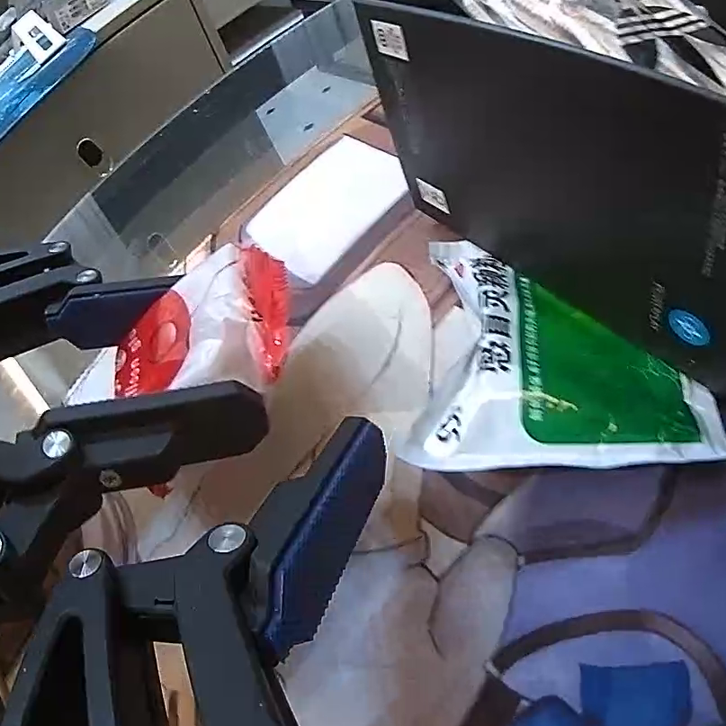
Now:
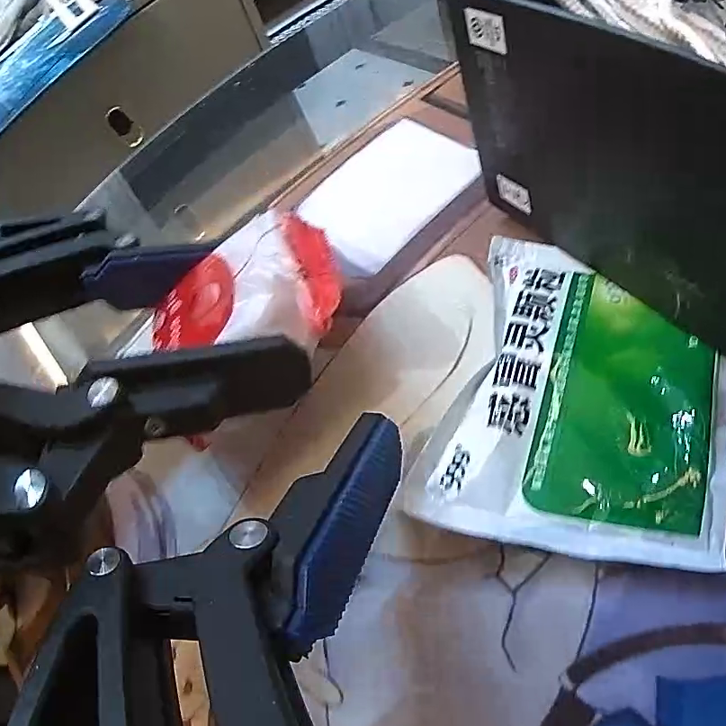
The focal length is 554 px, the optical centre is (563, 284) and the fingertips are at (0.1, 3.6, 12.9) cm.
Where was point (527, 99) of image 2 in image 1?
[432, 103]
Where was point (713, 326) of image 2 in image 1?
[616, 311]
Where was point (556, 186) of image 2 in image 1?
[469, 187]
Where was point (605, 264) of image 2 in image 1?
[516, 258]
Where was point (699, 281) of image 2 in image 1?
[601, 268]
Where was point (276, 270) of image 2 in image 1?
[227, 313]
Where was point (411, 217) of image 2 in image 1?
[349, 229]
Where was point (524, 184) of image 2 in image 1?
[439, 186]
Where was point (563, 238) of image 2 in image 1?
[480, 237]
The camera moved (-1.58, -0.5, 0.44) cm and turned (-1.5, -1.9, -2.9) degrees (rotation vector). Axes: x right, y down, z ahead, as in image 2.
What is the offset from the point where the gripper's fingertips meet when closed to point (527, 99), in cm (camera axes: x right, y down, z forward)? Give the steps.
Match in image 1: (432, 103)
Lens distortion: too large to triangulate
Depth ≈ 11.6 cm
Right of the camera = (x - centre x) × depth / focal length = (527 - 563) × 11.6 / 554 = -0.8 cm
Down from the camera = (y - centre y) × depth / focal length = (99 - 284) × 11.6 / 554 = -3.9 cm
From the fingertips = (right, down, depth) - fingertips = (-0.8, -3.9, 11.6) - (0.1, 3.6, 12.9) = (-0.9, -7.5, -1.3) cm
Between the fingers? no
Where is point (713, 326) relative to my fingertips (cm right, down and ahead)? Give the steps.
Match in image 1: (616, 311)
Lens distortion: small
Corrected for the turn = (616, 311) rotated by (1.5, 1.9, 2.9) degrees = (633, 300)
Parallax in x = 633 - 713 = -80 px
Pixels from centre = 633 - 563 = 70 px
Depth = (focal length × move right - pixels from centre × move ahead) / parallax = (554 × (-1.58) - 70 × 0.44) / (-80) = (-875.32 - 30.8) / (-80) = -906.12 / (-80) = 11.3 cm
Right of the camera = (x - centre x) × depth / focal length = (713 - 563) × 11.3 / 554 = 3.1 cm
Down from the camera = (y - centre y) × depth / focal length = (326 - 284) × 11.3 / 554 = 0.9 cm
From the fingertips = (right, down, depth) - fingertips = (3.1, 0.9, 11.3) - (0.1, 3.6, 12.9) = (3.0, -2.7, -1.6) cm
Between the fingers? no
